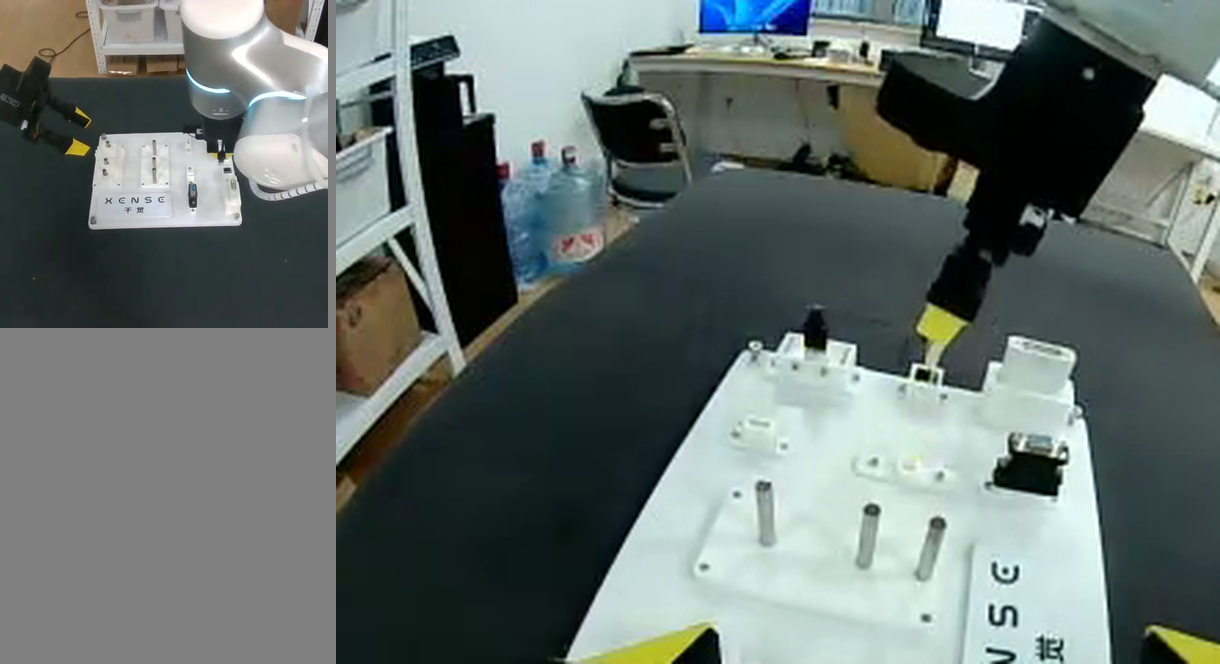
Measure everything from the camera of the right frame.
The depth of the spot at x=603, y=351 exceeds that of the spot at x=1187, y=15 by 30 centimeters.
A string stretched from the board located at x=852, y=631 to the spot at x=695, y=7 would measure 343 centimeters.
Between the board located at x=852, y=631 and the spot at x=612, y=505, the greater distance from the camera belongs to the spot at x=612, y=505.
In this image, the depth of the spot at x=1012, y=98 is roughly 22 centimeters.
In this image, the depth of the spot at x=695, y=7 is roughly 296 centimeters.
